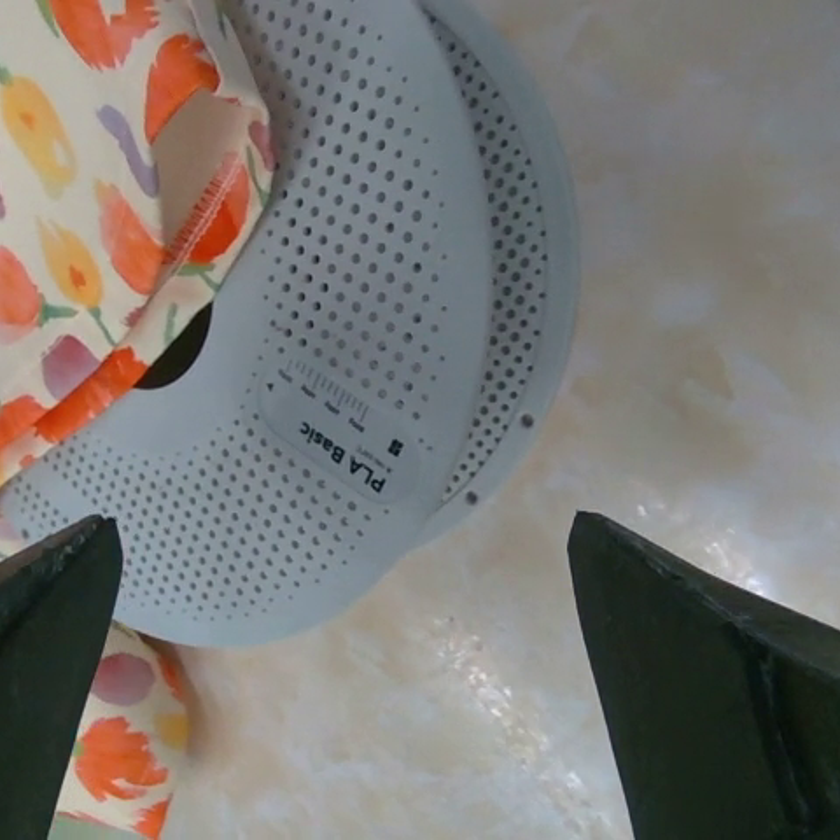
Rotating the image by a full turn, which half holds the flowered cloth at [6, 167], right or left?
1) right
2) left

2

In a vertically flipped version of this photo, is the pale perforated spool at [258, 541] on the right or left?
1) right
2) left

2

